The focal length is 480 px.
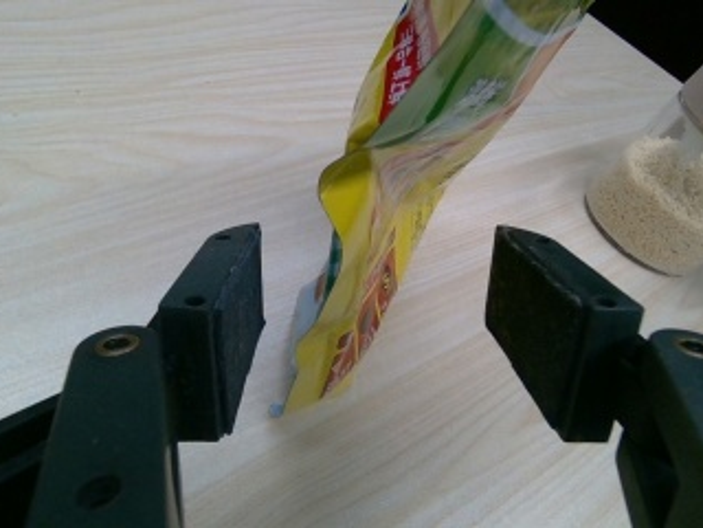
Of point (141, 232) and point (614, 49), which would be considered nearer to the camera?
point (141, 232)

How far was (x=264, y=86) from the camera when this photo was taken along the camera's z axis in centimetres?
26.7

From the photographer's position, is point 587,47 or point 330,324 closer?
point 330,324

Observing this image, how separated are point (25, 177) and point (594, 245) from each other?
0.284 meters

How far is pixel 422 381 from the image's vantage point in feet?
0.595

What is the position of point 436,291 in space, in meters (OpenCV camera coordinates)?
(0.038, 0.012, 0.213)

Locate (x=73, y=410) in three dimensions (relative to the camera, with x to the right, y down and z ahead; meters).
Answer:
(-0.035, 0.018, 0.059)

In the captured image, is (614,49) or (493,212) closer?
(493,212)

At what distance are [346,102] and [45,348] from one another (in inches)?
8.16

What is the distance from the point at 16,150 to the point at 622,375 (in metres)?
0.217

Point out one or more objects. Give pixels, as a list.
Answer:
- pouch [396,207]

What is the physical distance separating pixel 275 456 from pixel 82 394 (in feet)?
0.314

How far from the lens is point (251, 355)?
0.326 feet

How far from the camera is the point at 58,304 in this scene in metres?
0.154

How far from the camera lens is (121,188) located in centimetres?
19.1

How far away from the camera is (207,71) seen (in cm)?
25.8

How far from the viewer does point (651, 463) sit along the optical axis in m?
0.069

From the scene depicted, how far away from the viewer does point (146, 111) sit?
0.223 m
